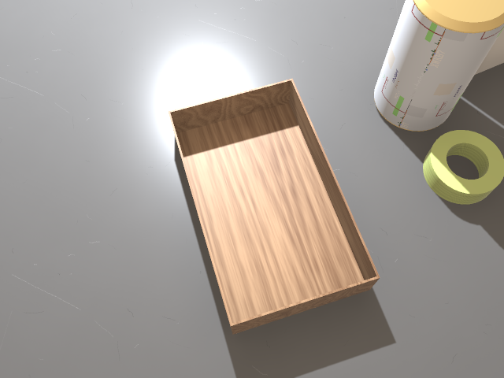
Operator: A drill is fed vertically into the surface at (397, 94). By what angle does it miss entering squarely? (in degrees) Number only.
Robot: 90
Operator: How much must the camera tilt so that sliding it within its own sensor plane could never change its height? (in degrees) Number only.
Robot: 26
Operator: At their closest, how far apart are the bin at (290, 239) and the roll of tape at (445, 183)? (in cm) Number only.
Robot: 7.7
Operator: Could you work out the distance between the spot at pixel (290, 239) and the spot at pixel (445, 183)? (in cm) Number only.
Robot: 12.4
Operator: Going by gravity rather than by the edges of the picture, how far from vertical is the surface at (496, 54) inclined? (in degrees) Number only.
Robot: 0
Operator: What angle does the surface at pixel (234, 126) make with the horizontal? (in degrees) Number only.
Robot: 0
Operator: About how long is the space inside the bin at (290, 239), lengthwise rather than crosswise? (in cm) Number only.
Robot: 16.9
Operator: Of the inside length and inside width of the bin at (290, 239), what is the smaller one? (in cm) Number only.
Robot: 10.0
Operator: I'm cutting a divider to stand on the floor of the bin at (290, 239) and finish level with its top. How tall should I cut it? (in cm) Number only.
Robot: 3.1
